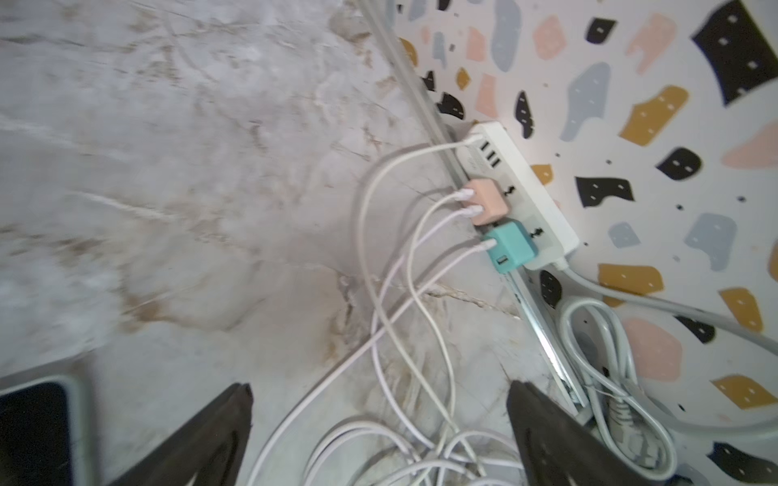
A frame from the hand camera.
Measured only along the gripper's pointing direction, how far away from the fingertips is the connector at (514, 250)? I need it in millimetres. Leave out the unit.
171

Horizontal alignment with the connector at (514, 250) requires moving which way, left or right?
right

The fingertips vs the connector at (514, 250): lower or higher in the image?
lower

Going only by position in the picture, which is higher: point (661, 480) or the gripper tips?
the gripper tips

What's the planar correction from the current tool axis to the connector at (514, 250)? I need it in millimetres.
right by 125, down by 37

